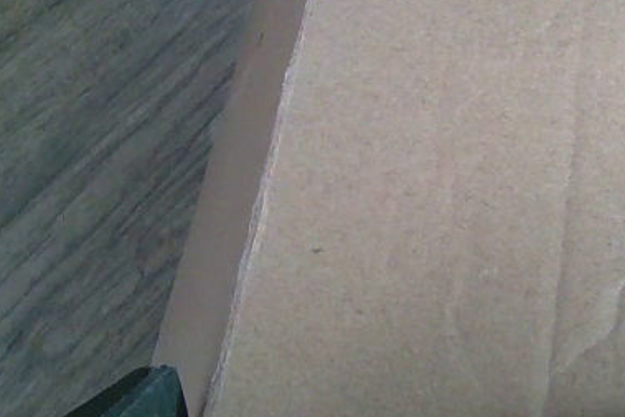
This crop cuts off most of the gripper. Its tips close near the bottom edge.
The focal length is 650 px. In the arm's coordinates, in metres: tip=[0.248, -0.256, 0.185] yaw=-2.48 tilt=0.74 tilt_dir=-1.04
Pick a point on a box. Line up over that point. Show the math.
Box: at (422, 325)
Going straight down, the gripper lands at: (409, 402)
Offset right in the picture ≈ 0.000 m
Offset up in the picture ≈ 0.011 m
Picture right, in the arm's axes = (cos(yaw), sin(yaw)) = (cos(-2.48), sin(-2.48)) = (-0.789, -0.614)
Picture up, in the arm's axes = (-sin(yaw), cos(yaw)) = (0.614, -0.789)
Move = offset right * picture right + offset up * picture up = 0.000 * (-0.789, -0.614) + 0.011 * (0.614, -0.789) = (0.007, -0.009) m
New position = tip + move = (0.248, -0.256) + (0.007, -0.009) = (0.255, -0.265) m
Distance to move = sqrt(0.007^2 + (-0.009)^2) = 0.011 m
Lined up already (within 0.02 m)? 0.011 < 0.02, so yes
